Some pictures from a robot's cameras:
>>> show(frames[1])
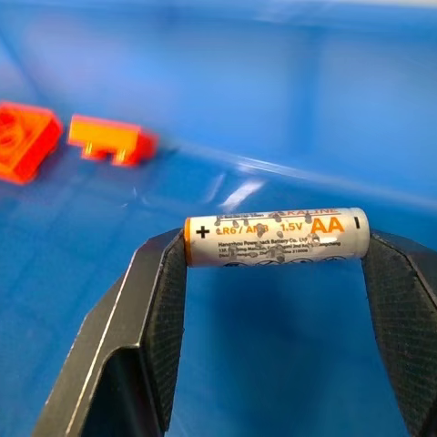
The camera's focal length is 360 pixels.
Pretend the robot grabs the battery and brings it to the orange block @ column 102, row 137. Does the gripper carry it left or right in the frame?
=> Left.
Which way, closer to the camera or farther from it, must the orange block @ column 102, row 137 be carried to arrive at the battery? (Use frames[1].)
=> Closer.
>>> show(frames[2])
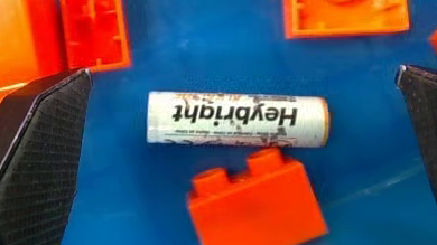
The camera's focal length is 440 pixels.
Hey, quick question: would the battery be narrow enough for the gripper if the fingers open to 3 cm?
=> Yes.
